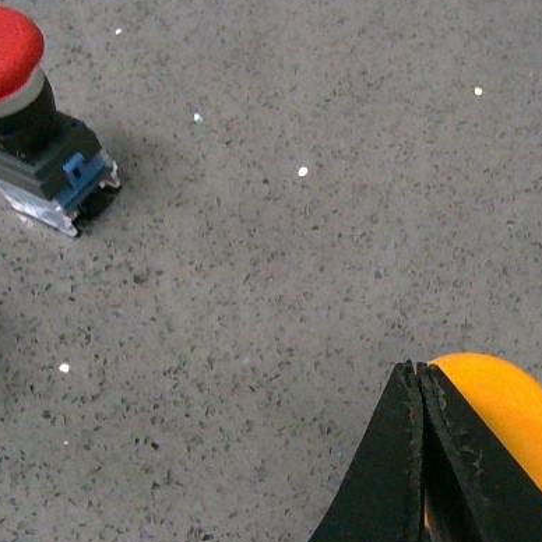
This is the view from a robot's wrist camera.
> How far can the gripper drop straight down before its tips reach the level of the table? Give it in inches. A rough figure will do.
4 inches
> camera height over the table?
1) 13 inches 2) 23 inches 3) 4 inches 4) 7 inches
4
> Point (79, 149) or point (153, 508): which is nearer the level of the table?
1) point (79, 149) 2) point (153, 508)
2
